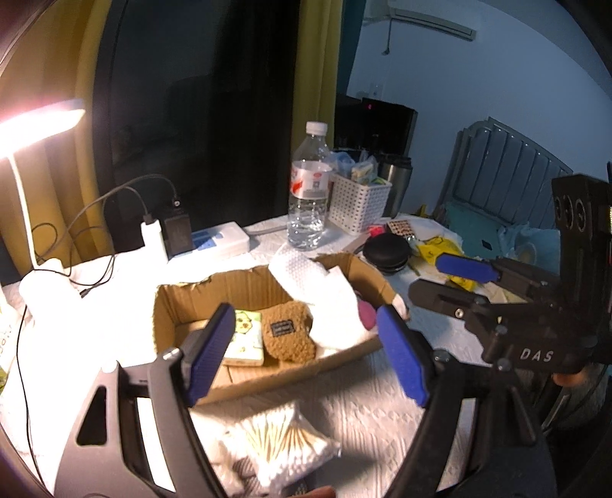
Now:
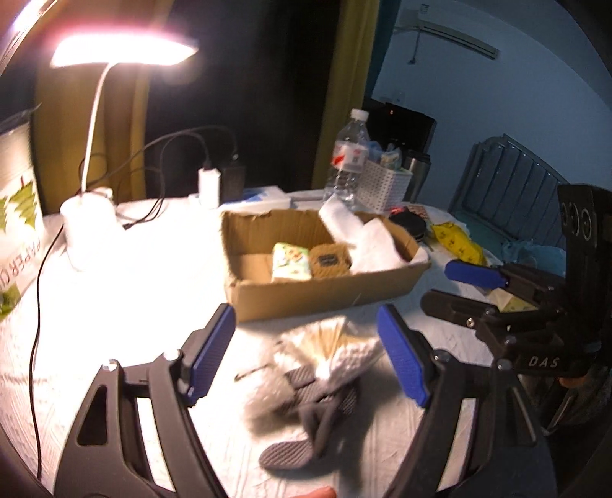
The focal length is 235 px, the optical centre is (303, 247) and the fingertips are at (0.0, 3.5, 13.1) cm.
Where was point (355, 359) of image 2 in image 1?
[299, 465]
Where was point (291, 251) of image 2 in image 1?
[239, 319]
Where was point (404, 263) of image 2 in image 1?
[371, 333]
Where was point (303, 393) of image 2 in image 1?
[254, 483]
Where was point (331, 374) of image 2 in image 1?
[271, 481]
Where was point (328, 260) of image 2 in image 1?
[282, 328]
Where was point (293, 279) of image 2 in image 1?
[241, 359]
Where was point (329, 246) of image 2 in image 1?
[284, 308]
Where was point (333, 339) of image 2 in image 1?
[278, 438]
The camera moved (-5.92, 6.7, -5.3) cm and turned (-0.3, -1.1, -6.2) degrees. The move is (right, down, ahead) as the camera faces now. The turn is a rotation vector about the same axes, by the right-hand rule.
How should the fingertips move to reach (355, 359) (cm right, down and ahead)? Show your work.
Same point in image 1: (299, 465)
Lens distortion: too large to triangulate
Depth by eye ≈ 16.5 cm
Right of the camera ≈ 4.1 cm
Down from the camera ≈ 8.7 cm
Offset = (right, down, depth) - fingertips = (4.1, 8.7, 16.5) - (0.0, 3.5, 13.1) = (4.1, 5.2, 3.4) cm
If I closed now, would that point be between the fingertips? no
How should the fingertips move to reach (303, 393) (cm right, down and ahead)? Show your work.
Same point in image 1: (254, 483)
Lens distortion: too large to triangulate
Depth by eye ≈ 17.1 cm
Right of the camera ≈ -0.1 cm
Down from the camera ≈ 12.4 cm
Offset = (right, down, depth) - fingertips = (-0.1, 12.4, 17.1) - (0.0, 3.5, 13.1) = (-0.1, 8.9, 4.0) cm
If I closed now, would that point be between the fingertips? no
